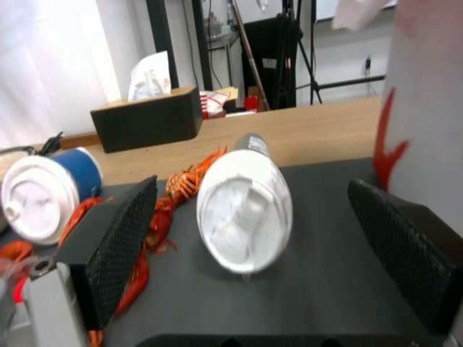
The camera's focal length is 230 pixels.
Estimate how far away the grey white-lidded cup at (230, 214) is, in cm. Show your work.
Actual size ≈ 8.7 cm
Edge pixels: (198, 232), (287, 185)
Size in pixels = sqrt((287 - 198)^2 + (232 - 185)^2) = 101 px
Distance from the camera = focal length * actual size / size in pixels = 230 * 8.7 / 101 = 19.8 cm
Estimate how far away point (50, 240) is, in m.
0.299
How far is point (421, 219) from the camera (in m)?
0.084
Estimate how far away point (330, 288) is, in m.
0.204
